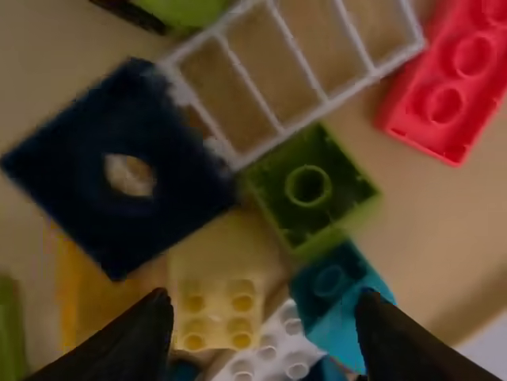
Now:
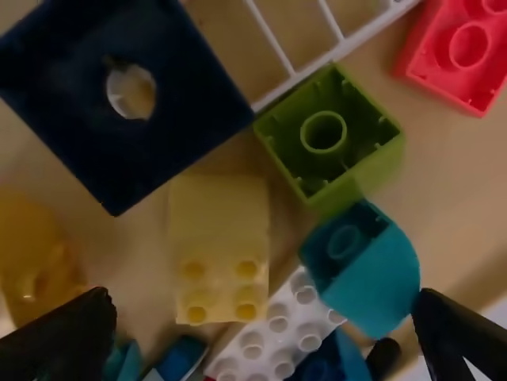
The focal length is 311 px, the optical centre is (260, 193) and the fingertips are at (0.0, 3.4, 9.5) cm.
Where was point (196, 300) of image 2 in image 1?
[195, 329]
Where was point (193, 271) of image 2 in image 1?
[192, 303]
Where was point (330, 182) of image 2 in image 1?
[313, 235]
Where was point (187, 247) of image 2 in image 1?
[187, 282]
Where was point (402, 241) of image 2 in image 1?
[382, 287]
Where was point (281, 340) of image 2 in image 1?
[270, 367]
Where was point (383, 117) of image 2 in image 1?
[360, 177]
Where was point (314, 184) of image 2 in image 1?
[300, 233]
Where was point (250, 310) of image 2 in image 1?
[245, 339]
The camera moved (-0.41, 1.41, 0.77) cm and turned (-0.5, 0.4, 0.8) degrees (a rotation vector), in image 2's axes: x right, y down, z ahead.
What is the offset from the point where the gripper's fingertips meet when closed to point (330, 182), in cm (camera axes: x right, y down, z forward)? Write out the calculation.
Same point in image 1: (313, 235)
Lens distortion: small
Corrected for the turn = (313, 235) rotated by (0.5, -0.4, -0.8) degrees = (311, 231)
Disparity in y = 231 - 182 = 49 px
Pixels from centre = 231 - 193 = 38 px
Depth = (focal length * move down - pixels from centre * move ahead) / disparity = (311 * 1.41 - 38 * 0.77) / 49 = (438.51 - 29.26) / 49 = 409.25 / 49 = 8.4 cm
Right of the camera = (x - centre x) * depth / focal length = (330 - 260) * 8.4 / 311 = 1.9 cm
Down from the camera = (y - centre y) * depth / focal length = (182 - 193) * 8.4 / 311 = -0.3 cm
Offset = (right, down, depth) - fingertips = (1.9, -0.3, 8.4) - (0.0, 3.4, 9.5) = (1.9, -3.7, -1.1) cm
Between the fingers? no
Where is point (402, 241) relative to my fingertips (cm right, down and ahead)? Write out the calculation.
Same point in image 1: (382, 287)
Lens distortion: small
Corrected for the turn = (382, 287) rotated by (0.5, -0.4, -0.8) degrees = (380, 282)
Disparity in y = 282 - 241 = 41 px
Pixels from centre = 282 - 193 = 89 px
Depth = (focal length * move down - pixels from centre * move ahead) / disparity = (311 * 1.41 - 89 * 0.77) / 41 = (438.51 - 68.53) / 41 = 369.98 / 41 = 9.0 cm
Right of the camera = (x - centre x) * depth / focal length = (402 - 260) * 9.0 / 311 = 4.1 cm
Down from the camera = (y - centre y) * depth / focal length = (241 - 193) * 9.0 / 311 = 1.4 cm
Offset = (right, down, depth) - fingertips = (4.1, 1.4, 9.0) - (0.0, 3.4, 9.5) = (4.1, -2.0, -0.5) cm
Between the fingers? no
